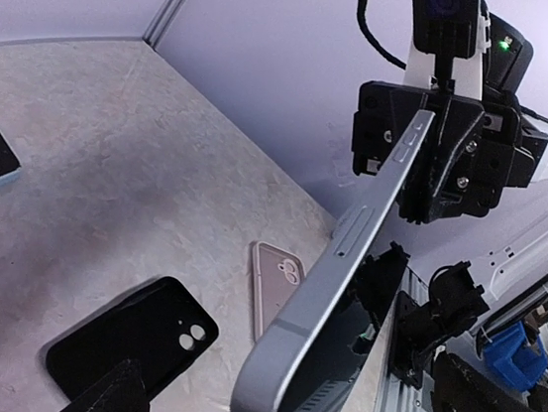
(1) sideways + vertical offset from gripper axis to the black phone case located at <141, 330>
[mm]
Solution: It's 120 mm to the left and 120 mm down.
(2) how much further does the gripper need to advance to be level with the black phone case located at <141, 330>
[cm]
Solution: That'd be 13.0 cm.
